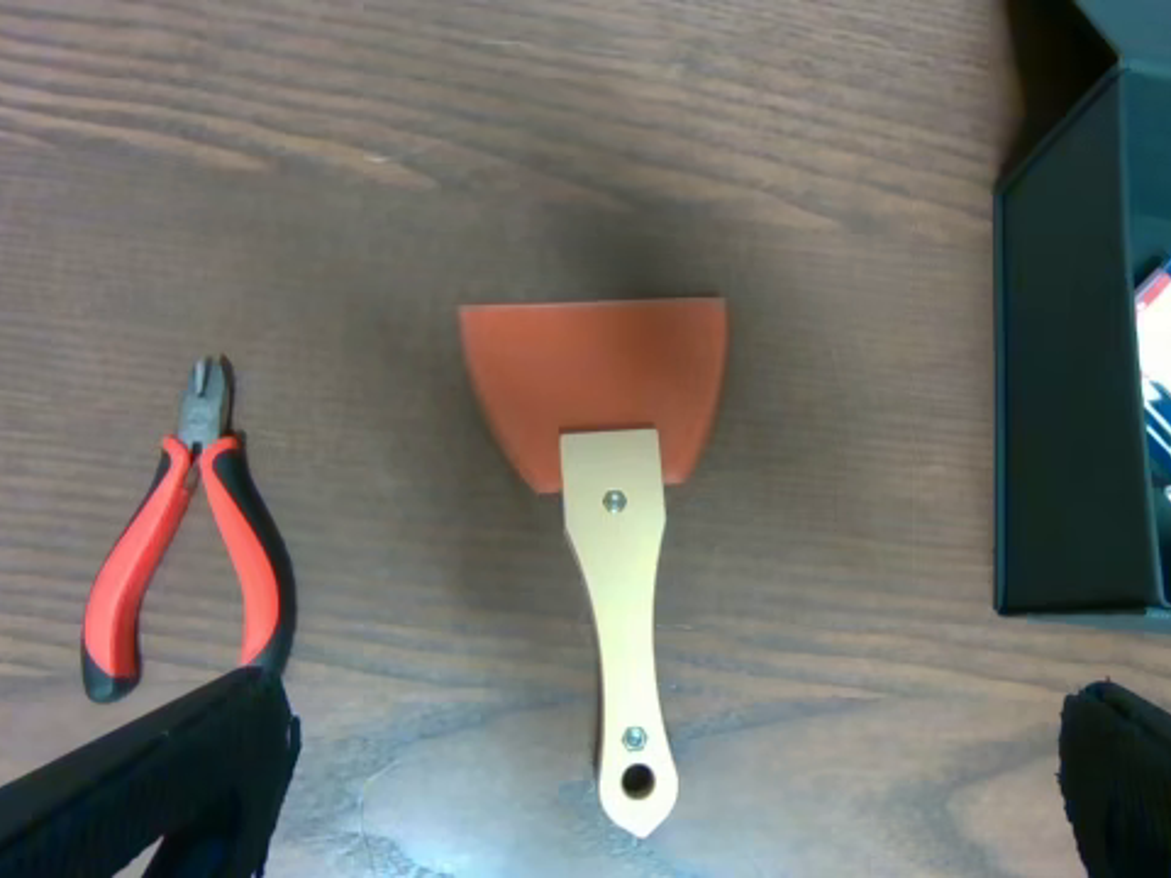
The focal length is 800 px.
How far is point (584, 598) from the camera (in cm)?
27.1
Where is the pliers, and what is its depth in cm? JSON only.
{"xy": [206, 447], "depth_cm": 25.4}
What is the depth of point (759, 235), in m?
0.315
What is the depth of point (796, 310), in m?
0.309
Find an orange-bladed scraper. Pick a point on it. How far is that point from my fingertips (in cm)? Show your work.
Where the fingertips would meet: pixel (673, 721), depth: about 9.5 cm
Orange-bladed scraper: pixel (596, 374), depth: about 28.1 cm
Ahead = object depth - fingertip depth = 28.1 - 9.5 = 18.6 cm
Right of the fingertips: about -2.9 cm
Down from the fingertips: about -5.7 cm
Straight-line distance = sqrt(ahead^2 + right^2 + down^2) = sqrt(18.6^2 + (-2.9)^2 + (-5.7)^2) = 19.7 cm
